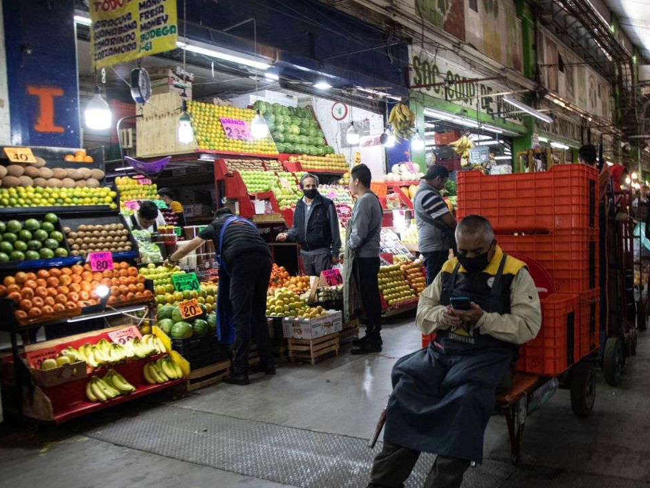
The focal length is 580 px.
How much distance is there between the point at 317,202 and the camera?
7.31 m

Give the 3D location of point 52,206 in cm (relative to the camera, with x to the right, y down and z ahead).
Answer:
(-262, -36, 580)

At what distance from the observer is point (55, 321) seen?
5.12 meters

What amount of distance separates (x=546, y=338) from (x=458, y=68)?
11221 mm

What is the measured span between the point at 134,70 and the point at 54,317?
3059mm

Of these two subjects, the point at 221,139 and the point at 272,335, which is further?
the point at 221,139

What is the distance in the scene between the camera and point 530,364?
371 cm

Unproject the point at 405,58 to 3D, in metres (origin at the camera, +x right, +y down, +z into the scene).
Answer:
(1.63, -3.75, 11.66)

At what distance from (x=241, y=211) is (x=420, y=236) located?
422 cm

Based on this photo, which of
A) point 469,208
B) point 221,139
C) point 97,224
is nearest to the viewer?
point 469,208

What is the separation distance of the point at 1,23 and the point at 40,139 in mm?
1148

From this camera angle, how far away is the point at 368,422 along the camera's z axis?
4479mm

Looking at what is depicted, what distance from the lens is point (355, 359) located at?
6.51 m

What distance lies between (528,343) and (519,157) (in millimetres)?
2275

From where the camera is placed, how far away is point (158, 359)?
552 centimetres

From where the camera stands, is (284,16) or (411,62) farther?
(411,62)

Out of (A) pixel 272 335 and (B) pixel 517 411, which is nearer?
(B) pixel 517 411

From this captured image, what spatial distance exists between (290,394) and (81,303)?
79.8 inches

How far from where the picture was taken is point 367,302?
6.83 meters

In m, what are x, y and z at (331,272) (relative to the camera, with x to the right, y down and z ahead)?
(0.09, 0.36, 7.44)

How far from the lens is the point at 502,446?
3814 mm

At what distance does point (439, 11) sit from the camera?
1171 centimetres

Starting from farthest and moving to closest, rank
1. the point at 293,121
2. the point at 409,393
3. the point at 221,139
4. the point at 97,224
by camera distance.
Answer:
the point at 293,121 → the point at 221,139 → the point at 97,224 → the point at 409,393
